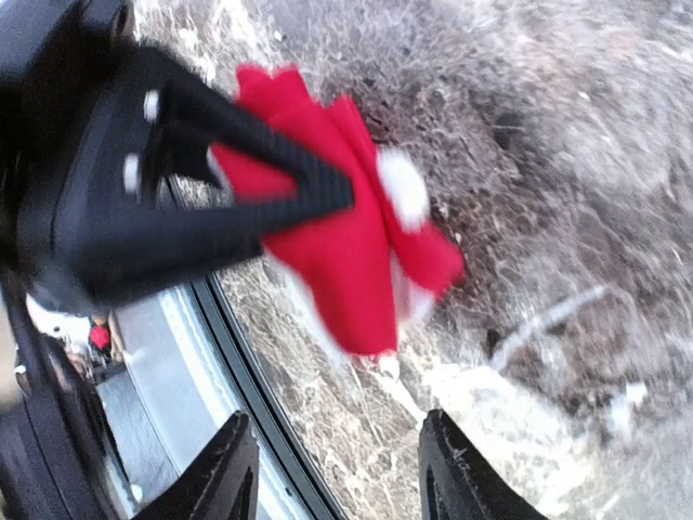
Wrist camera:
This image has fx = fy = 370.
Q: In this picture, how far from the camera is the spot at pixel (368, 496), in inches? Number only.
A: 6.6
Q: Given 10 inches, is the spot at pixel (421, 407) nearer the camera than that? (Y/N)
A: Y
Q: The spot at pixel (441, 63) and the spot at pixel (439, 469): which of them is farther from the lens?
A: spot at pixel (441, 63)
